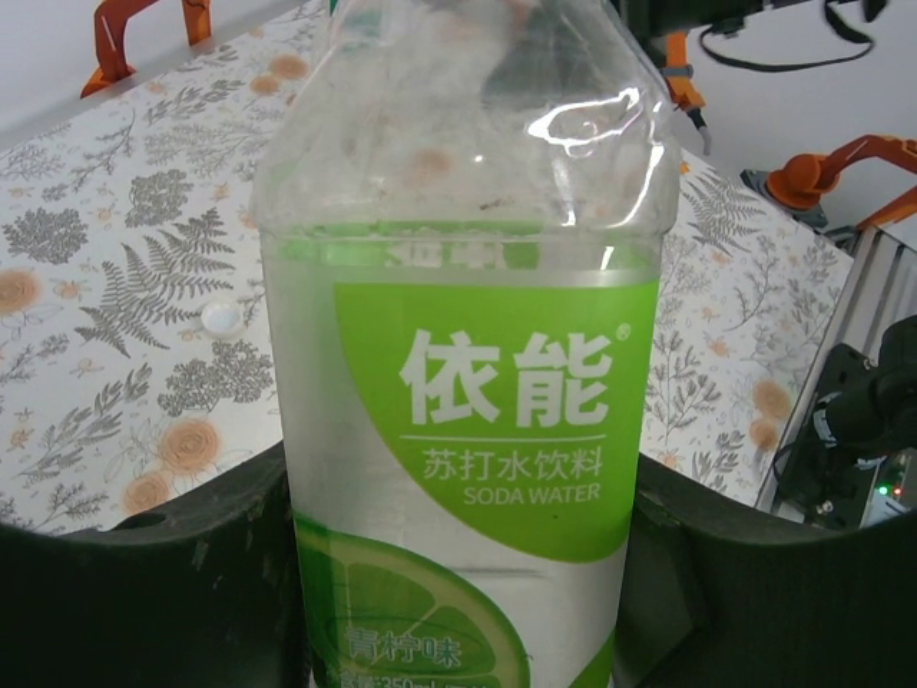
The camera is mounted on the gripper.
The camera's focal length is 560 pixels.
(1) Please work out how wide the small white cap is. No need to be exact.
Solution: Roughly 32 mm.
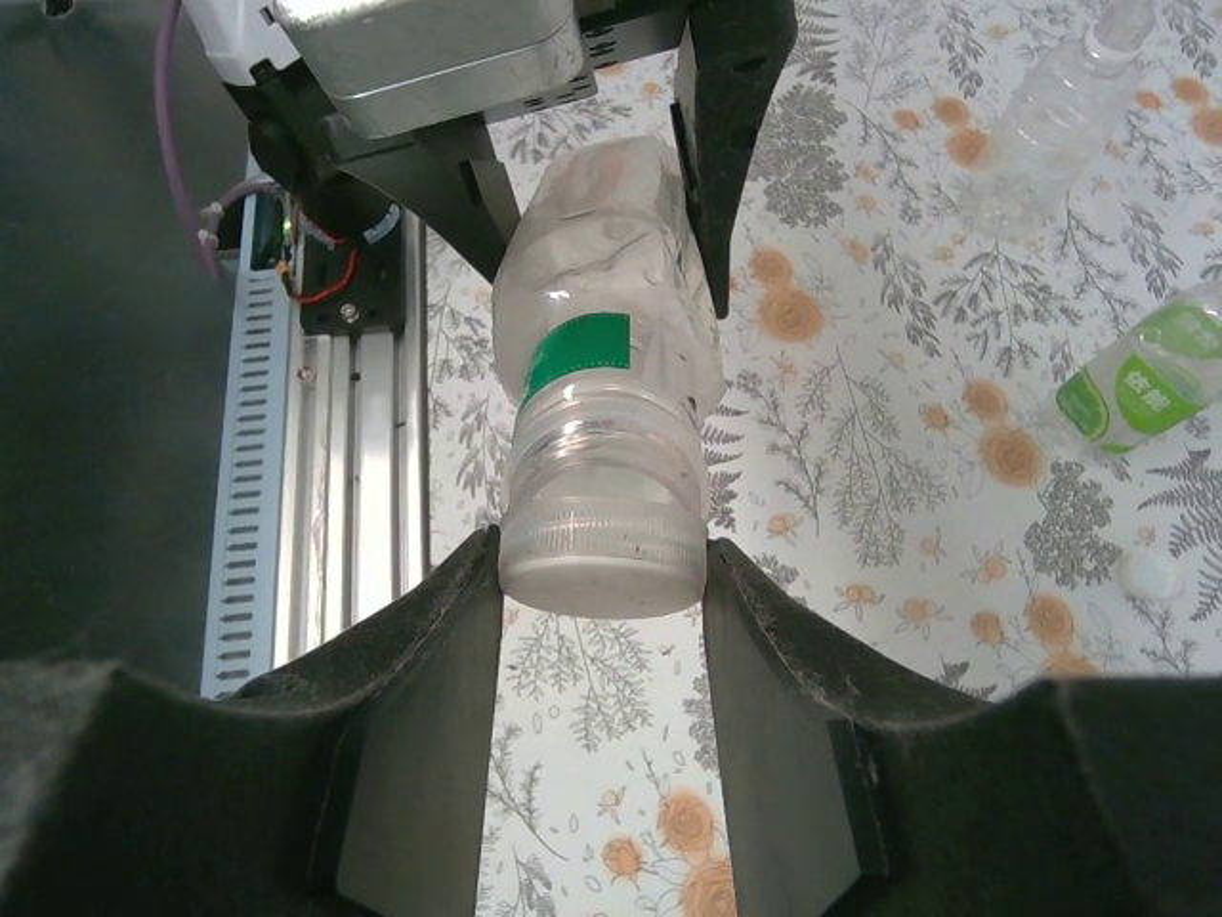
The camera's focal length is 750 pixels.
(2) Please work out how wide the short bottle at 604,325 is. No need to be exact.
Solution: Roughly 59 mm.
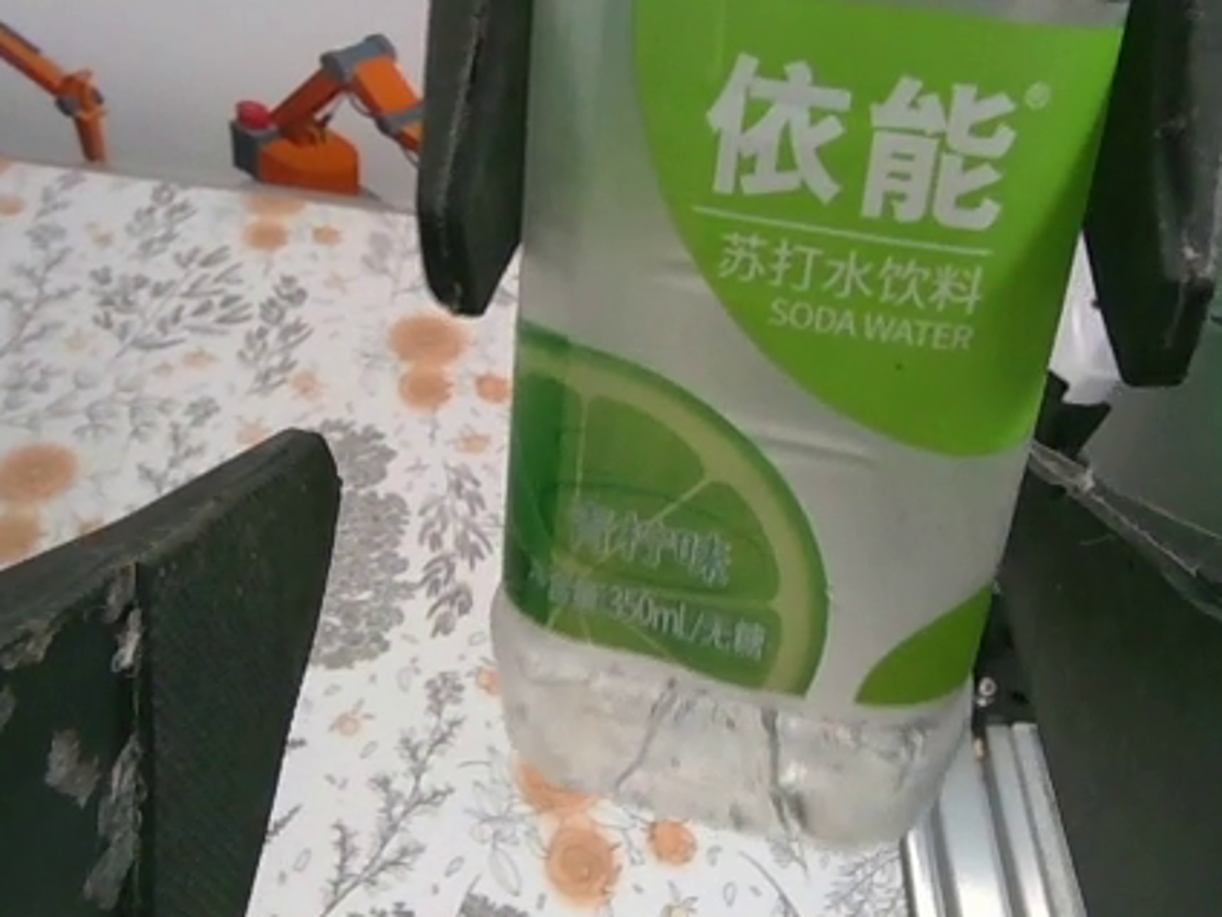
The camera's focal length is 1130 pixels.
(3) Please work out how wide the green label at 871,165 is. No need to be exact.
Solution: Roughly 37 mm.
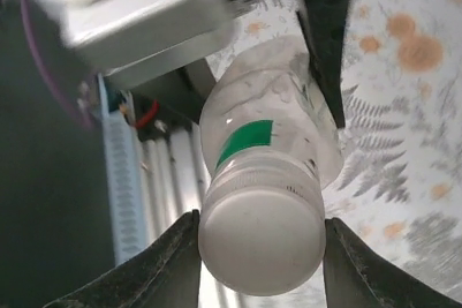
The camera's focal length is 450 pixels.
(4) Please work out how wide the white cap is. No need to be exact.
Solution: Roughly 38 mm.
